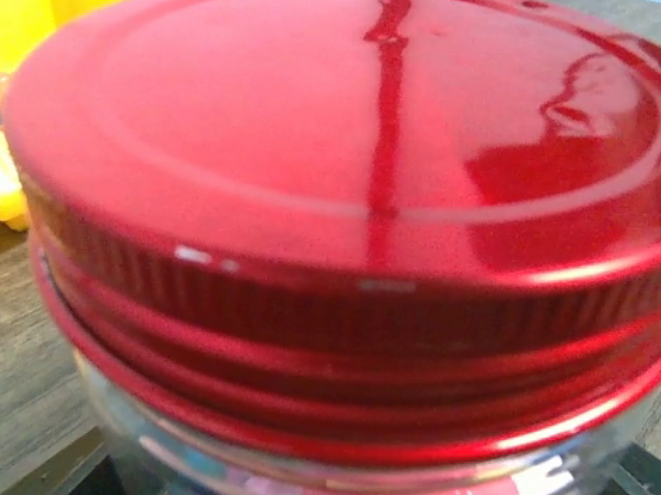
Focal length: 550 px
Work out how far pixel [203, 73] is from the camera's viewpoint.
6.5 centimeters.
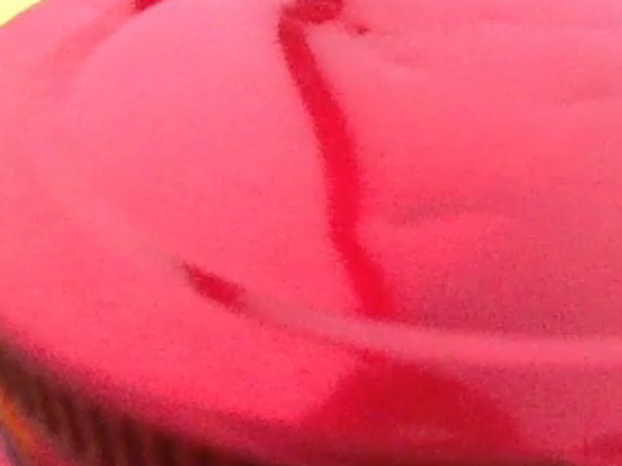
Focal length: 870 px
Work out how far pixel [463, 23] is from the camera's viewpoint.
6.5 centimeters.
